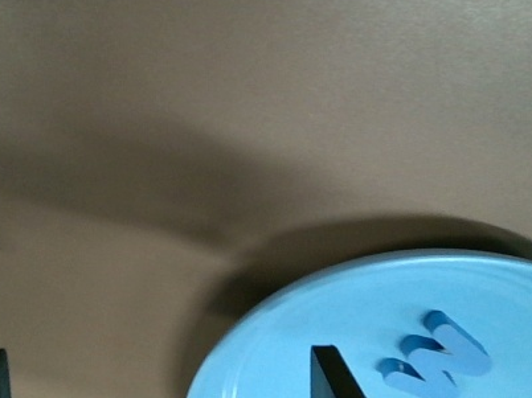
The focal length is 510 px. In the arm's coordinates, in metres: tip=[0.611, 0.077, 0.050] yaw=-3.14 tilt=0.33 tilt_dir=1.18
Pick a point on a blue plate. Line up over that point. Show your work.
Blue plate: at (298, 377)
Spot straight below the gripper: (183, 261)
Gap right in the picture ≈ 0.050 m
Gap up in the picture ≈ -0.056 m
Picture right, in the arm's axes = (cos(yaw), sin(yaw)) = (cos(-3.14), sin(-3.14)) = (-1.000, -0.002)
Picture up, in the arm's axes = (-sin(yaw), cos(yaw)) = (0.002, -1.000)
Move = gap right · picture right + gap up · picture up = 0.050 · (-1.000, -0.002) + (-0.056) · (0.002, -1.000) = (-0.050, 0.056) m
New position = tip + move = (0.611, 0.077) + (-0.050, 0.056) = (0.561, 0.133) m
Length of the move = √((-0.050)² + 0.056²) = 0.075 m
Lined up before moving (within 0.02 m)? 0.075 ≥ 0.02, so no
